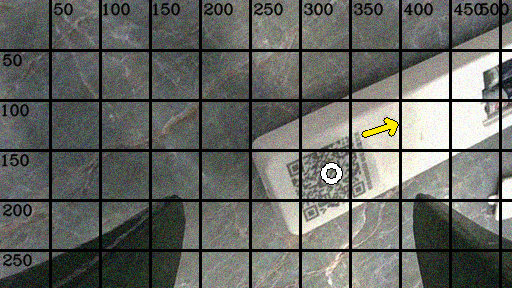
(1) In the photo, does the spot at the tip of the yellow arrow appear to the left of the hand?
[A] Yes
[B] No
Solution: B
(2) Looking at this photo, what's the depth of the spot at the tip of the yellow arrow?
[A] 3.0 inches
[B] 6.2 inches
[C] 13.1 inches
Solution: B
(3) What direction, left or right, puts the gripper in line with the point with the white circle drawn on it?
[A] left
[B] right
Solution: B
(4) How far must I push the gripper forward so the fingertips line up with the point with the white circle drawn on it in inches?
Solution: 0.5 inches
